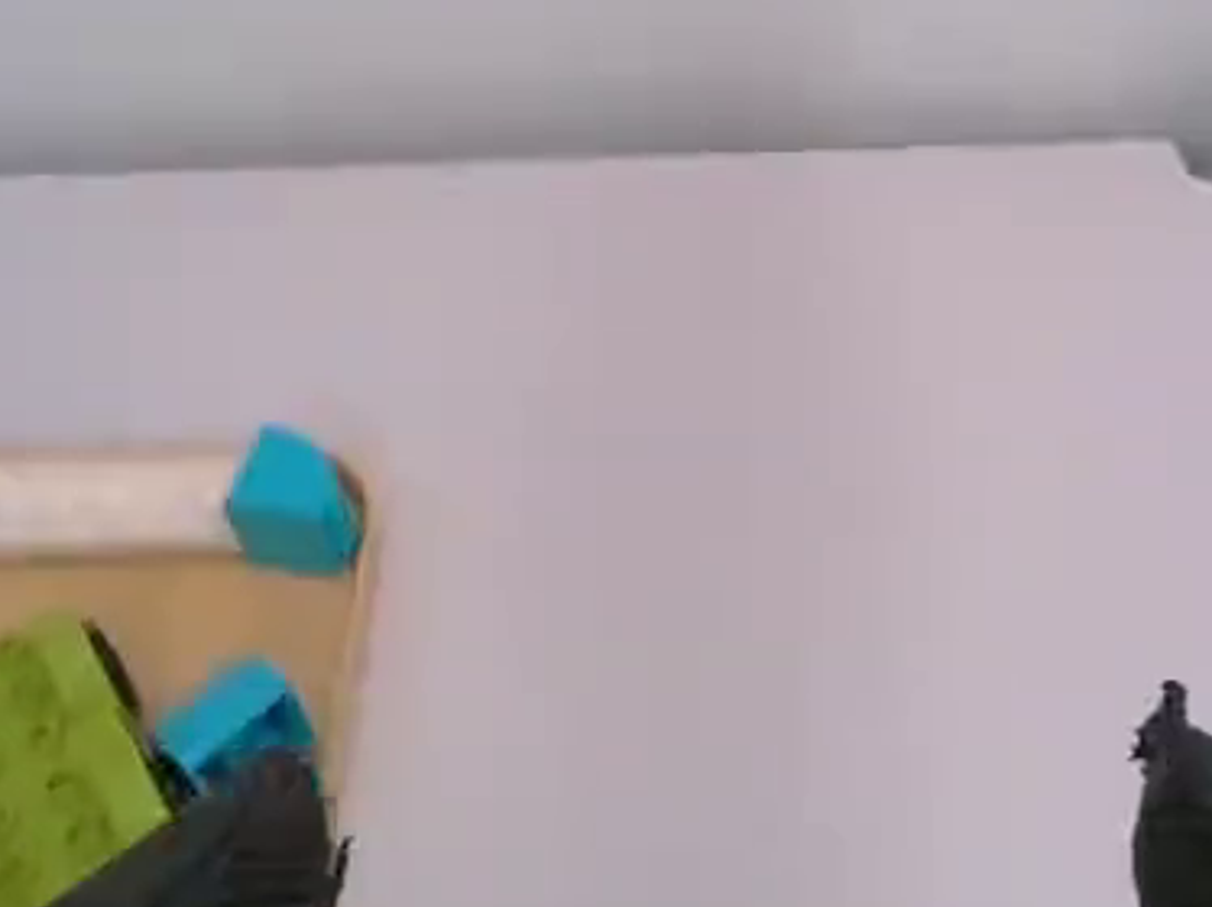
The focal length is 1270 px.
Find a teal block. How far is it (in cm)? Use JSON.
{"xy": [296, 500], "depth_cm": 37.0}
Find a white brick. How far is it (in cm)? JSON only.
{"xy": [79, 506], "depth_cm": 38.9}
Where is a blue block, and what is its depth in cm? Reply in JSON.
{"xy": [238, 723], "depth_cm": 32.1}
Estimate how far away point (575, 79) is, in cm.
54.0
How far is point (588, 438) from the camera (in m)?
0.429
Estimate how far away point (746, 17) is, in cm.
52.4
